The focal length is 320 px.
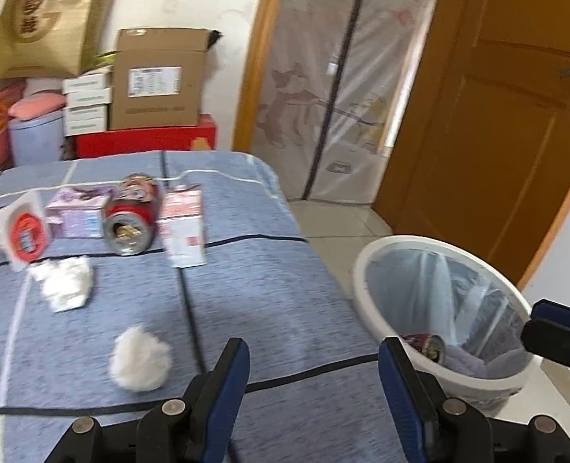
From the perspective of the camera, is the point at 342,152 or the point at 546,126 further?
the point at 342,152

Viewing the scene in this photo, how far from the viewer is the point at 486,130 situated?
86.3 centimetres

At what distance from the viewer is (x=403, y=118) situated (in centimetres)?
142.6

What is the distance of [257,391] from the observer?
188 mm

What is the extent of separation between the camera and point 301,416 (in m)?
0.174

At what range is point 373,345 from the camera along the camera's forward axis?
0.787 ft

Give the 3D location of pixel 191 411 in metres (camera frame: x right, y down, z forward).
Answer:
(-0.026, 0.047, 0.074)

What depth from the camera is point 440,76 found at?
115.6 centimetres

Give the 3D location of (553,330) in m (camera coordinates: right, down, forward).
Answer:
(0.129, 0.045, 0.109)

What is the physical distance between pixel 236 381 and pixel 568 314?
189 millimetres

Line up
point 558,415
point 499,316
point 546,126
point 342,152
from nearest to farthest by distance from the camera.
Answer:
point 499,316
point 546,126
point 558,415
point 342,152

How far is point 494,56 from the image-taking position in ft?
2.632

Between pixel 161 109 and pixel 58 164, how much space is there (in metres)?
0.384

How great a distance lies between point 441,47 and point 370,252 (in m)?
1.289

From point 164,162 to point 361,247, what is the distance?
103.9 centimetres

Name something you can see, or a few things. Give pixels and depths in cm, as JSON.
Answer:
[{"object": "milk carton", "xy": [183, 229], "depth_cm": 26.3}, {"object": "blue-clothed table", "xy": [268, 443], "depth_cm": 15.6}, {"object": "red can", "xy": [132, 222], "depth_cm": 27.2}, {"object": "wooden door", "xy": [519, 105], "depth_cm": 70.4}, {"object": "purple box", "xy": [77, 213], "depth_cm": 27.7}, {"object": "crumpled tissue", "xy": [64, 281], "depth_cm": 19.9}]

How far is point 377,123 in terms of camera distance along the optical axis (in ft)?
4.793

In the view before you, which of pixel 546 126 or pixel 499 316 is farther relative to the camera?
pixel 546 126
